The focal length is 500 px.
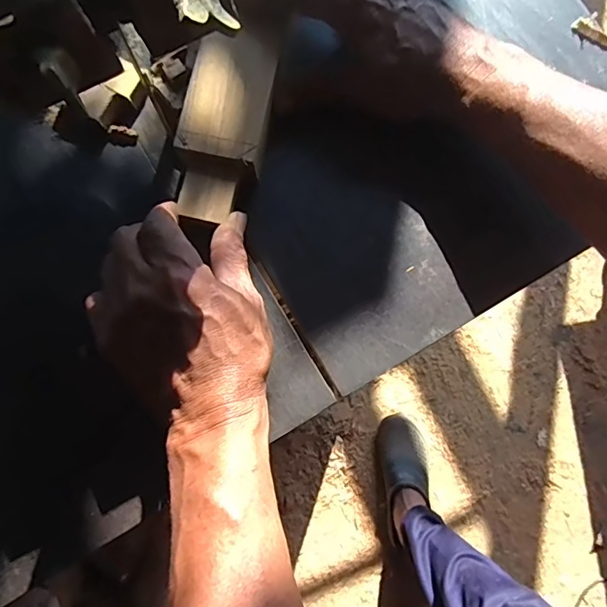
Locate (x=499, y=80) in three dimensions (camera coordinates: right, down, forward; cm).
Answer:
(11.1, -12.7, 28.1)

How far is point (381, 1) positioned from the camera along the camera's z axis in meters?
0.288

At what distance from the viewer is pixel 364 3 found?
28.7cm

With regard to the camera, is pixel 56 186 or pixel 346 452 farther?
pixel 346 452

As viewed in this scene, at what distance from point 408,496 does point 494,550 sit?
0.248 meters

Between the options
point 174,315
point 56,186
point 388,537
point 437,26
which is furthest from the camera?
point 388,537

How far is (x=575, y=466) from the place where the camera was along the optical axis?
1.123m

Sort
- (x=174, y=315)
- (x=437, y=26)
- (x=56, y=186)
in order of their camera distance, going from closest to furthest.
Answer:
(x=174, y=315), (x=437, y=26), (x=56, y=186)

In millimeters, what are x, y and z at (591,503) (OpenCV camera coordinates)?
(636, 441, 1104)

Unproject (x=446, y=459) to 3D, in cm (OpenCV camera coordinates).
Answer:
(32.2, 35.0, 112.6)

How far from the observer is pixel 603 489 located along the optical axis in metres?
1.110

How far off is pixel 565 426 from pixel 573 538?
24.0cm

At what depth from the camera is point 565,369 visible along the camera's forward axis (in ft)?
3.827

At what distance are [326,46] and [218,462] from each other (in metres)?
0.257

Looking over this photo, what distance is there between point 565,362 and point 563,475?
0.254 m

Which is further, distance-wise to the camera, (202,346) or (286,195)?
(286,195)

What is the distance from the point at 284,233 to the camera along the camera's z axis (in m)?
0.326

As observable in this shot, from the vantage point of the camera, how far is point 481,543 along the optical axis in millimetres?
1095

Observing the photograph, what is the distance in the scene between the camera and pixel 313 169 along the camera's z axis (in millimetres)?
328

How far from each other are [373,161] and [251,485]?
0.212 metres

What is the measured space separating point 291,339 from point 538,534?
105.6 cm

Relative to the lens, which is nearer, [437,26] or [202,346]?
[202,346]

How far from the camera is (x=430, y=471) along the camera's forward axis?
1117 millimetres
